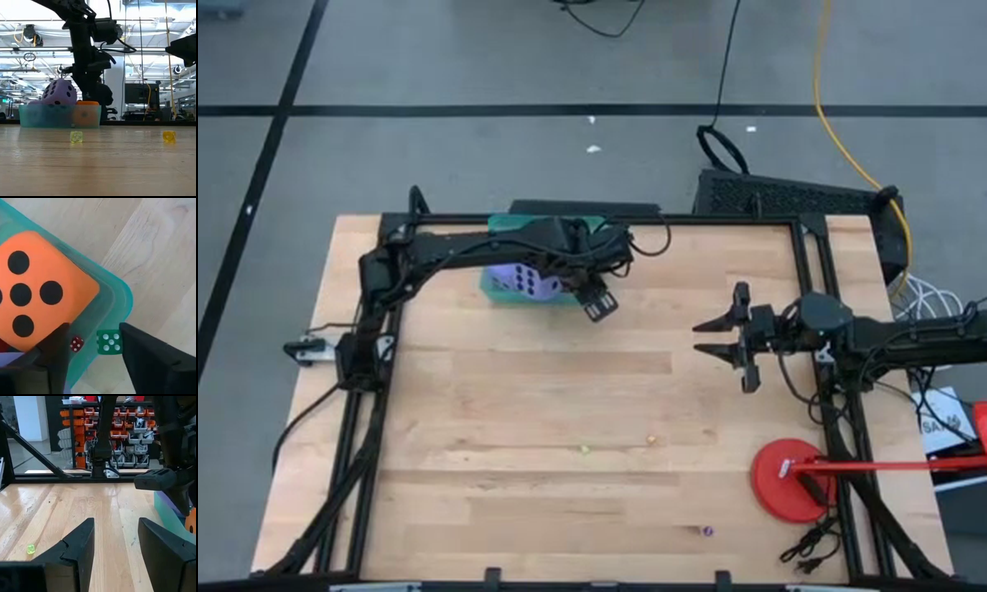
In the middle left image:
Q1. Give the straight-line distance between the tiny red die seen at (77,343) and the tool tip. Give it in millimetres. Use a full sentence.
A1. The separation between the fingertips and the tiny red die seen at (77,343) measures 97 millimeters.

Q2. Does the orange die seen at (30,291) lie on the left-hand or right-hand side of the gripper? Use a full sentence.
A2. The side of the gripper that the orange die seen at (30,291) is on is the left.

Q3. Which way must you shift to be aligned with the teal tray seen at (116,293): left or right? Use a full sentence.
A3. With the gripper as reference, the teal tray seen at (116,293) sits to the right.

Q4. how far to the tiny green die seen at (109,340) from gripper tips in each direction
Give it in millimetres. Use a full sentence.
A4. Your fingertips get to the tiny green die seen at (109,340) if you move the hand 8 millimeters right, 3 millimeters down and 10 millimeters back.

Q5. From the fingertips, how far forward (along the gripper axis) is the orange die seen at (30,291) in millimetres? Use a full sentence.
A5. The remaining forward travel before the fingers are even with the orange die seen at (30,291) is 21 millimeters.

